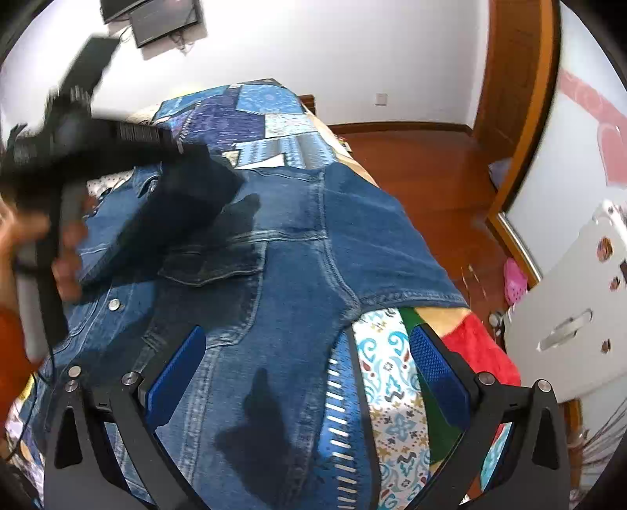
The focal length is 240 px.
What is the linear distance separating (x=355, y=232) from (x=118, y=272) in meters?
0.295

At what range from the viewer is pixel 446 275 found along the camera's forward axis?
10.04 inches

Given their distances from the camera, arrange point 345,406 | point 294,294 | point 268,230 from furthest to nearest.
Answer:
point 268,230
point 294,294
point 345,406

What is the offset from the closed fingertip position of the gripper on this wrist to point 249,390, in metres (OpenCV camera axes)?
(-0.041, 0.056, 0.021)

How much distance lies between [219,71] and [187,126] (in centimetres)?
96.8

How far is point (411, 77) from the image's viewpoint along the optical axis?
3.865 feet

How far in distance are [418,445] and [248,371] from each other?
0.143 m

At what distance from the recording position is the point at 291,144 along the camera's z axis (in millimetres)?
445

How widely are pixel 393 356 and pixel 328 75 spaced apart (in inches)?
61.60

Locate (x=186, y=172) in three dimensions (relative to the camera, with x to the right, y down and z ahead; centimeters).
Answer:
(-10.2, -7.5, 18.0)

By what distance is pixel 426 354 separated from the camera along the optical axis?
9.0 cm

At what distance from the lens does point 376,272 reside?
8.94 inches

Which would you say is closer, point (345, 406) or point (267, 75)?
point (345, 406)

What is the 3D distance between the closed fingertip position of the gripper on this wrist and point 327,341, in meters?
0.065

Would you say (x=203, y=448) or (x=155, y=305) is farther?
(x=155, y=305)

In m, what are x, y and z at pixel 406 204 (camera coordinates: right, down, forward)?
(0.474, -0.259, 1.043)

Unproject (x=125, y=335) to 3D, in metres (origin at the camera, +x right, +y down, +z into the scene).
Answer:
(-0.183, 0.077, 0.187)

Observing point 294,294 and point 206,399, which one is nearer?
point 206,399

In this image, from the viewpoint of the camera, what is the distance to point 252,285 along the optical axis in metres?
0.226

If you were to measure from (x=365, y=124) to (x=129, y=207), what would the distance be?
1597 mm

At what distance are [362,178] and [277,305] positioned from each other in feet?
0.669

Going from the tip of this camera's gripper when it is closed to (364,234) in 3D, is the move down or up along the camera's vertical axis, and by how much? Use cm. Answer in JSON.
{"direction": "up", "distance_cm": 6.4}

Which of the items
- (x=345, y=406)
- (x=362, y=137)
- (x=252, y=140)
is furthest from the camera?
(x=362, y=137)

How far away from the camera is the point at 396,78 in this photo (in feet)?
3.908

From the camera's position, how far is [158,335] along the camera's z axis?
0.190 metres

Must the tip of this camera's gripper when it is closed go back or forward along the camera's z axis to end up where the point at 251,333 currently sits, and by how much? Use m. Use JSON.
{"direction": "forward", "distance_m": 0.060}

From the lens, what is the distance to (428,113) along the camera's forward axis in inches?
55.66
